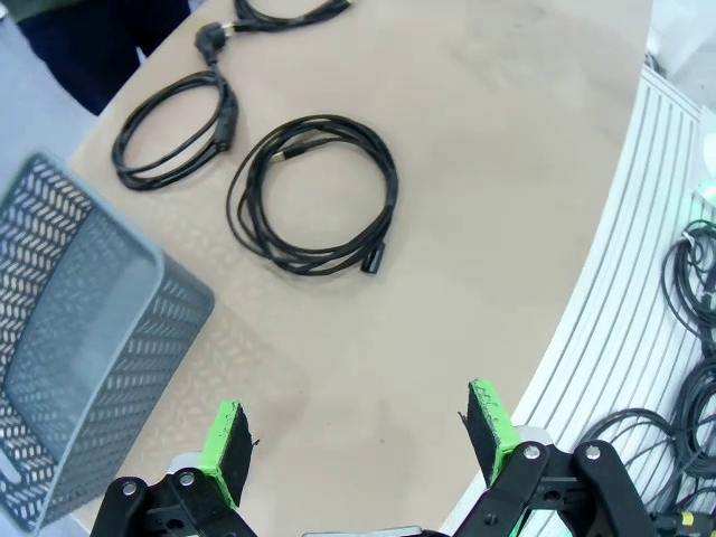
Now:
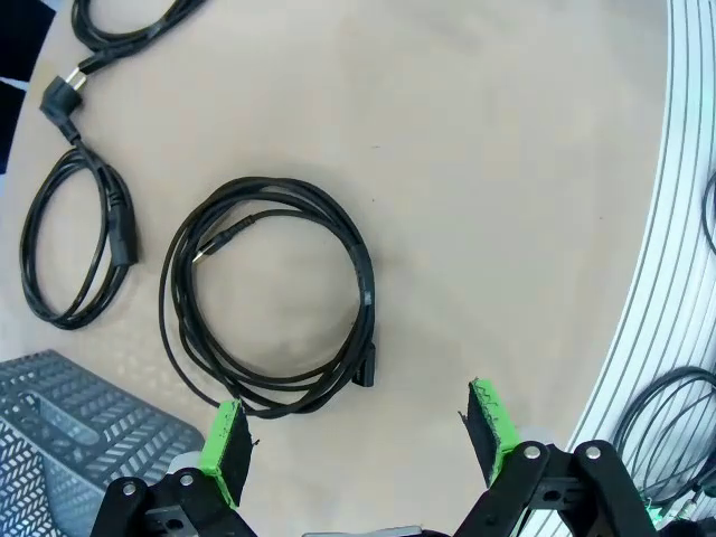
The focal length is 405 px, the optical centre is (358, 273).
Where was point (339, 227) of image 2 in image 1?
[383, 157]
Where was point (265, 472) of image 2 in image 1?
[257, 343]
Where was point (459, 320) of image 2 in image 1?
[451, 245]
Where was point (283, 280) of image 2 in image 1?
[332, 186]
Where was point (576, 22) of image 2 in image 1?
[564, 88]
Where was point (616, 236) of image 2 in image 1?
[575, 221]
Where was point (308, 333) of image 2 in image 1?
[337, 227]
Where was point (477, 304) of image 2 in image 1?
[466, 238]
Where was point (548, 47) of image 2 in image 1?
[541, 98]
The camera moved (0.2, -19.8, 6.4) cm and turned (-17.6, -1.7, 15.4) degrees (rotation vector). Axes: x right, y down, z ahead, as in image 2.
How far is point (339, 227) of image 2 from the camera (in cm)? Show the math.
Same point in image 1: (383, 157)
Lens distortion: small
Without the rotation = (383, 157) rotated by (17.6, 1.7, -15.4) degrees = (345, 1)
Disparity in y = 1 − 227 = -226 px
Pixels from centre = 1 − 273 = -272 px
Depth = (focal length × move down − pixels from centre × move ahead) ÷ disparity = (405 × (-19.8) − (-272) × 6.4) ÷ (-226) = (-8019 − (-1740.8)) ÷ (-226) = -6278.2 ÷ (-226) = 27.8 cm
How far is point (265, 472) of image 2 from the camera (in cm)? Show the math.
Same point in image 1: (257, 343)
Lens distortion: too large to triangulate
Depth ≈ 31.4 cm
